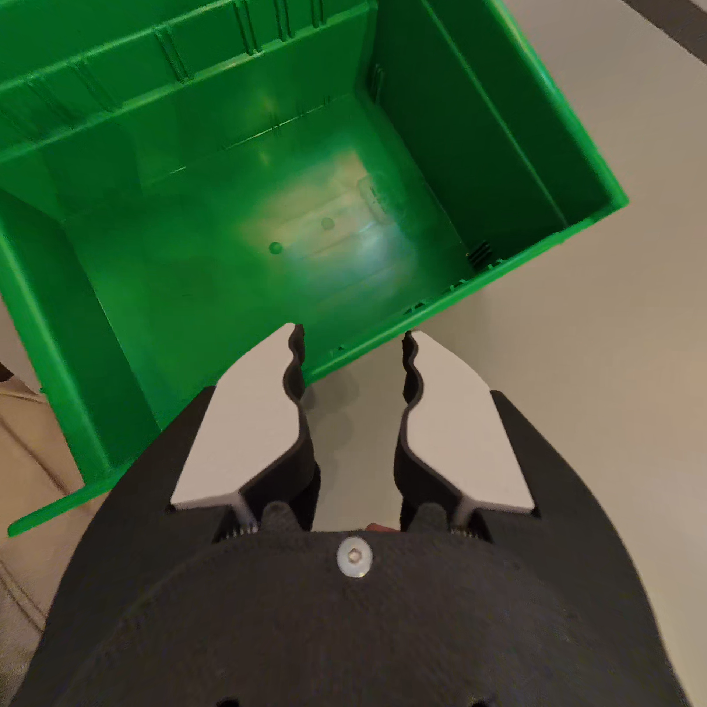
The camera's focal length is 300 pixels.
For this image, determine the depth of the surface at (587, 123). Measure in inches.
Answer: about 9.9 in
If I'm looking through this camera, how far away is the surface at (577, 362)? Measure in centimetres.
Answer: about 22.7 cm
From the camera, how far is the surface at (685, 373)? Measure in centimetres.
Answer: about 22.9 cm
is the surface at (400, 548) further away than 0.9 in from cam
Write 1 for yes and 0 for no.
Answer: 1
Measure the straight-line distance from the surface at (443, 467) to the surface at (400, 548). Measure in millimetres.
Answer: about 23 mm
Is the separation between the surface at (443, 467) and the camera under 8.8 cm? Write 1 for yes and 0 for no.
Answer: 1
